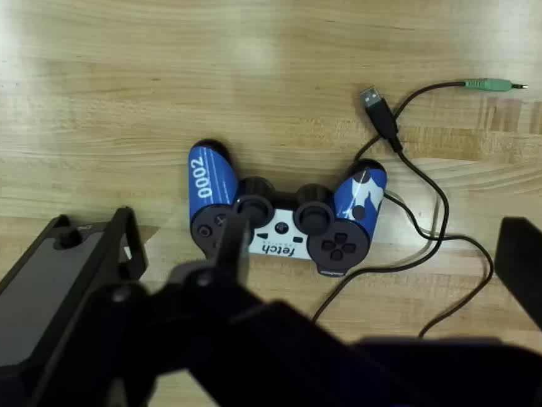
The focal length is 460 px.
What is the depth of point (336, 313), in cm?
42.5
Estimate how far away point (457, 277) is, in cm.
41.3
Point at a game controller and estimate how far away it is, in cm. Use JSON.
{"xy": [313, 222], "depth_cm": 32.4}
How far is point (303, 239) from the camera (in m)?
0.347
